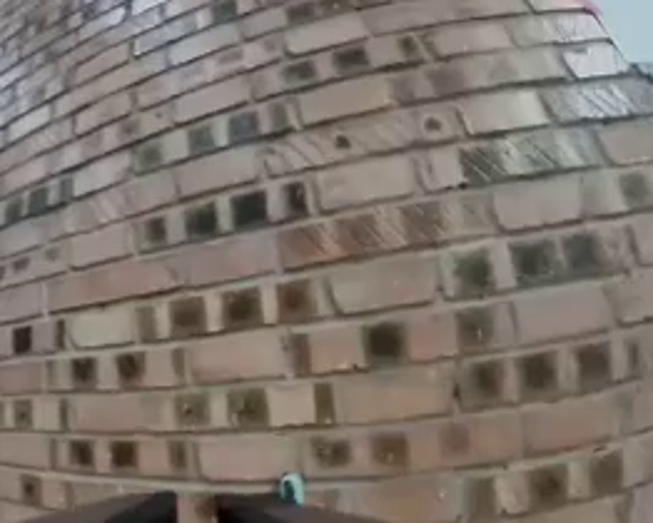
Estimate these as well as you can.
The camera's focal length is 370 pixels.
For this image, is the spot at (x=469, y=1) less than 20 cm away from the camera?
Nope
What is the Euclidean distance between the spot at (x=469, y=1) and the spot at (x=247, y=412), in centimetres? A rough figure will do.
The direct distance between the spot at (x=469, y=1) and the spot at (x=247, y=412) works out to 64 cm.
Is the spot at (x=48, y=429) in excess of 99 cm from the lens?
Nope
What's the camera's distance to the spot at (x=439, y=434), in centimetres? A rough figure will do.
Measured from the camera, the spot at (x=439, y=434) is 39 cm away.
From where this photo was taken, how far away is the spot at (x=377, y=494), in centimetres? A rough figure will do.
Along the camera's viewing axis, the spot at (x=377, y=494) is 38 cm out.
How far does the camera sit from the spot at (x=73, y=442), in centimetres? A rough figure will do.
The depth of the spot at (x=73, y=442) is 40 cm.
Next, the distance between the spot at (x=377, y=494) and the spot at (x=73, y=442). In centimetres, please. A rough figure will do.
Straight-line distance, the spot at (x=377, y=494) to the spot at (x=73, y=442): 41 cm.
